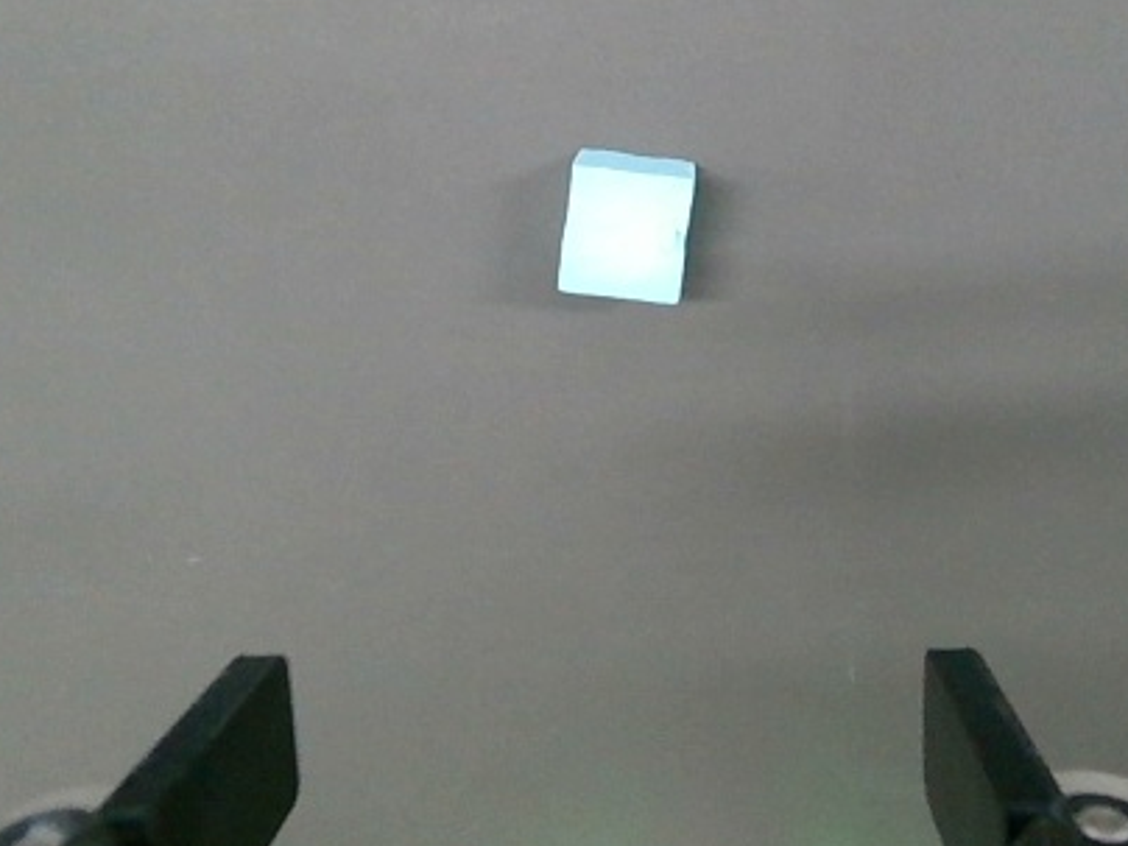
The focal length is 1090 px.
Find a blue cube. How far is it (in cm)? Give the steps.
Pixel: (626, 227)
Endpoints: (565, 219), (687, 235)
Span in pixels = √((687 − 565)² + (235 − 219)²) = 123 px
True span ≈ 5.8 cm
Distance = focal length × true span ÷ span in pixels = 1090 × 5.8 ÷ 123 = 51.4 cm
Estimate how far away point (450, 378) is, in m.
0.59
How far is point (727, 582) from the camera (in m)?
0.62
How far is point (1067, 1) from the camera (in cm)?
53.6
